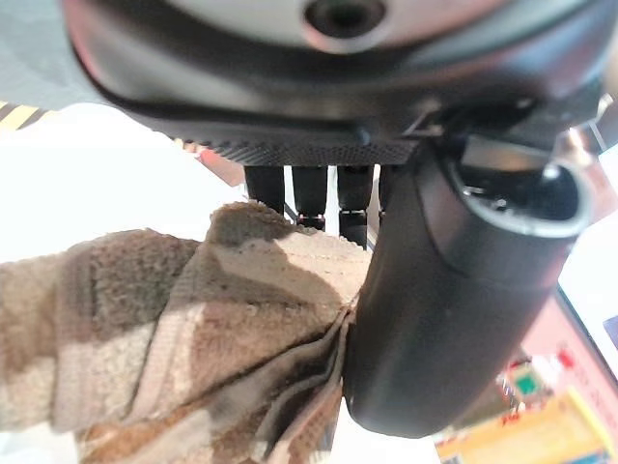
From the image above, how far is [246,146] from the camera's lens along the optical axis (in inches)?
2.71

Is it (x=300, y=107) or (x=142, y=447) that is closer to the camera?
(x=300, y=107)

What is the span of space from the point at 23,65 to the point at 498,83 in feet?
0.397

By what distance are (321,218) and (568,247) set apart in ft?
0.349

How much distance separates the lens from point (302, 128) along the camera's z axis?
0.189 feet

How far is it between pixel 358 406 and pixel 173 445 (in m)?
0.053

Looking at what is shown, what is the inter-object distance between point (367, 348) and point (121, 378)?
0.065 m

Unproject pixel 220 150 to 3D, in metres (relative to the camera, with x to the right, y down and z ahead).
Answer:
(-0.026, -0.024, 0.074)

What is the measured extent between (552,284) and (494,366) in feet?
0.080

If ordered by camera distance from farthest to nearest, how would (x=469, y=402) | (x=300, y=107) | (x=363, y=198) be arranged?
(x=363, y=198)
(x=469, y=402)
(x=300, y=107)

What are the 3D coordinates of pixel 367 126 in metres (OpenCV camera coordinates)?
(0.009, -0.023, 0.057)

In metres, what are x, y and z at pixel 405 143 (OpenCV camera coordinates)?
(0.017, -0.021, 0.061)

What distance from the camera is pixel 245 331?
79mm

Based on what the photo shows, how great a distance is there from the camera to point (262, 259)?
91 mm

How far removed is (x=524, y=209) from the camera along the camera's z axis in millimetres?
52

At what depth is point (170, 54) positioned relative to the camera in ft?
0.151

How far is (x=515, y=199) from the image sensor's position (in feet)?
0.175

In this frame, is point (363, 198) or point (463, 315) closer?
point (463, 315)

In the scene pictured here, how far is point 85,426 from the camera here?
76 mm

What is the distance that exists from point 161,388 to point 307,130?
74mm

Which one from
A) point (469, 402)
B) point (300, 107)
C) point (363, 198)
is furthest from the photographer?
point (363, 198)

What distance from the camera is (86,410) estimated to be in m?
0.075
